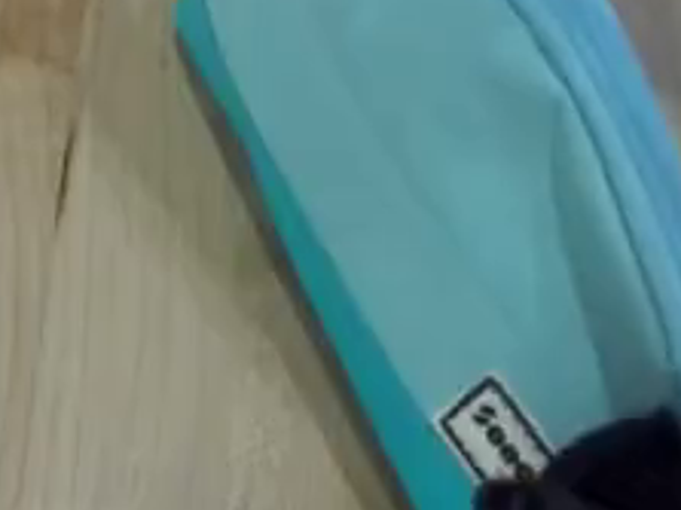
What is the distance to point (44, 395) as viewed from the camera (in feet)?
0.872

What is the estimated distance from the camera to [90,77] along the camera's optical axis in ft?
1.020

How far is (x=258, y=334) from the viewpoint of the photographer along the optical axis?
0.277m

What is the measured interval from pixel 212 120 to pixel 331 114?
83mm

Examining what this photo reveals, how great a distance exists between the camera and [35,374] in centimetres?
26.8

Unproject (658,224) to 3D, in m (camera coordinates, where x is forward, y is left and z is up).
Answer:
(0.184, -0.054, 0.005)

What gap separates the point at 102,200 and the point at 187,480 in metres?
0.078

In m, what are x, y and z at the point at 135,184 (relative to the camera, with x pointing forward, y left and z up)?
(0.296, 0.052, 0.018)

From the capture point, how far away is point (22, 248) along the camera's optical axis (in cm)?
28.4

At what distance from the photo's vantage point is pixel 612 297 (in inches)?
7.44

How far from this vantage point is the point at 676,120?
321mm

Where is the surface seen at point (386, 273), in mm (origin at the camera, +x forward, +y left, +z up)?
(223, -10, -4)

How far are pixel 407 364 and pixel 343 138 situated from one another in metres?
0.048

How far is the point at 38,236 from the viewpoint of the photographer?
286 mm

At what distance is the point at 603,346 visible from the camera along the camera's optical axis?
0.190 metres
